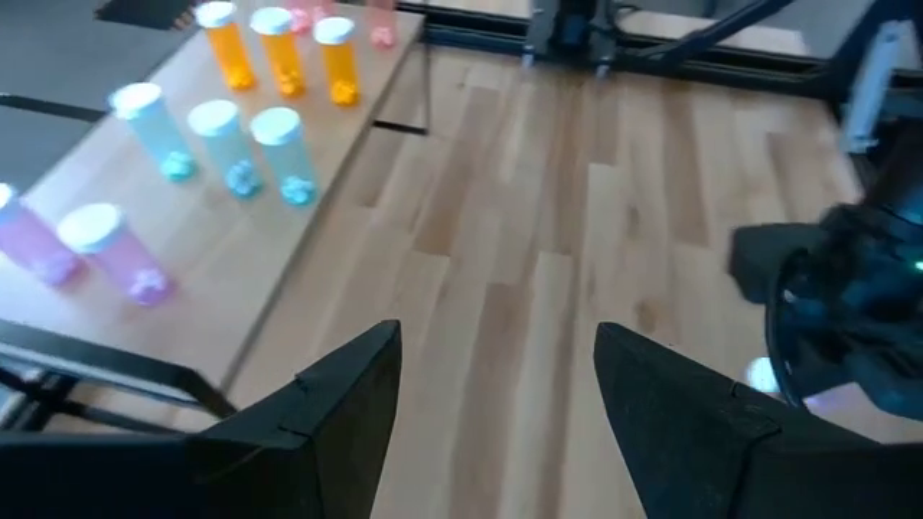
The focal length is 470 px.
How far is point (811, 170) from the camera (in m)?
0.558
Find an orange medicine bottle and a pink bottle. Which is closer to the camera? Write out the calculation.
Orange medicine bottle: at (219, 36), depth ≈ 34.6 cm
Pink bottle: at (94, 231), depth ≈ 22.1 cm
Compare the depths: 22.1 < 34.6
Closer to the camera: pink bottle
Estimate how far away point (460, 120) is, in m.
0.597
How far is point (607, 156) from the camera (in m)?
0.564
